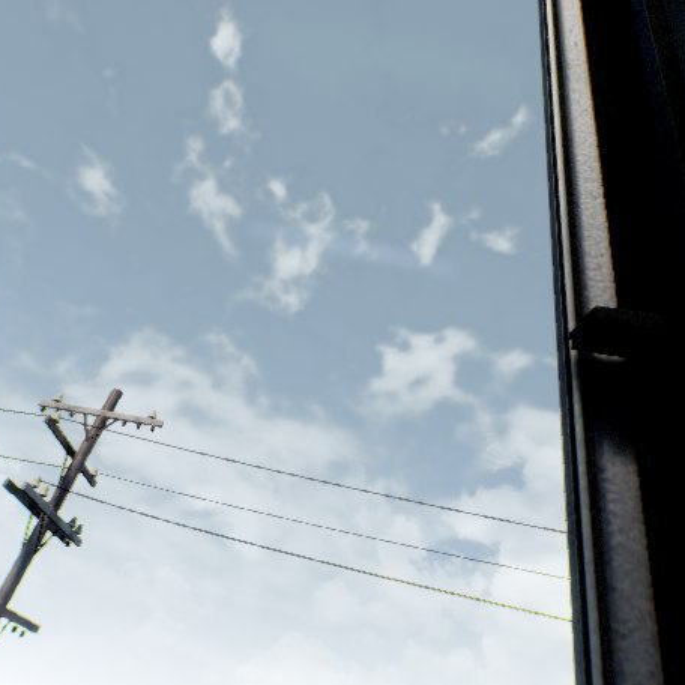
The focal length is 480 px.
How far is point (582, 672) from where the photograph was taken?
1.87 m

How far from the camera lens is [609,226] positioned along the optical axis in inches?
113

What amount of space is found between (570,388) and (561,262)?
0.79m

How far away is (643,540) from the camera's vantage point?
205 cm

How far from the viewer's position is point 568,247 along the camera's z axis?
9.24ft

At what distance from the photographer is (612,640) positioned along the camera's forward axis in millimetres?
1860

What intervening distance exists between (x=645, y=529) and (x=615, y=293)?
1.22m

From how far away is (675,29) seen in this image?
2793 mm

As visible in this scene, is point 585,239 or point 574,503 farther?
point 585,239

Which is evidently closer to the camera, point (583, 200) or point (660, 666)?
point (660, 666)

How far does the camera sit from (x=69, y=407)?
861 centimetres

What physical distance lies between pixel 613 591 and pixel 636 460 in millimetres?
583

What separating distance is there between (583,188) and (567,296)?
0.84 m

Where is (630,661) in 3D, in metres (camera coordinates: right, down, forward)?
(1.07, 1.21, 1.83)

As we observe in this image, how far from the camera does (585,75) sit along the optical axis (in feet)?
11.8

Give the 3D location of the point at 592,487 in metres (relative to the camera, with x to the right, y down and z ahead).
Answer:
(1.09, 0.64, 2.15)

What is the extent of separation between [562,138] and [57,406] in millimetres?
8955

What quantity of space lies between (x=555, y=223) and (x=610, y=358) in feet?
3.17

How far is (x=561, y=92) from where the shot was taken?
350cm

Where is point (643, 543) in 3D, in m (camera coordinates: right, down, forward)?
(1.24, 0.84, 2.05)
